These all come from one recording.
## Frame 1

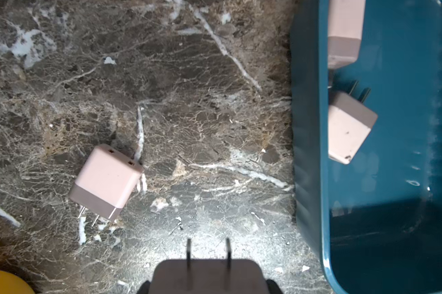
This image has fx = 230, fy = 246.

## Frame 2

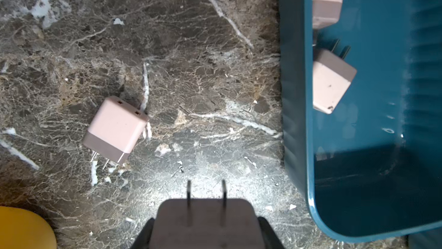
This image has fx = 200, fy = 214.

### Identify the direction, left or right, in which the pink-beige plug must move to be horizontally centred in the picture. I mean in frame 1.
Right.

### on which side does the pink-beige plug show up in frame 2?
Left.

